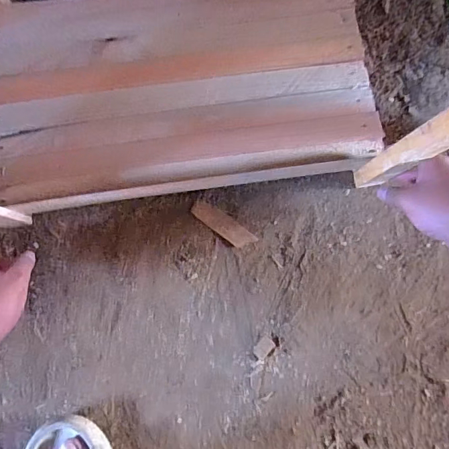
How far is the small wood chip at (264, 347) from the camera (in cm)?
54.2
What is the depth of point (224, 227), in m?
0.56
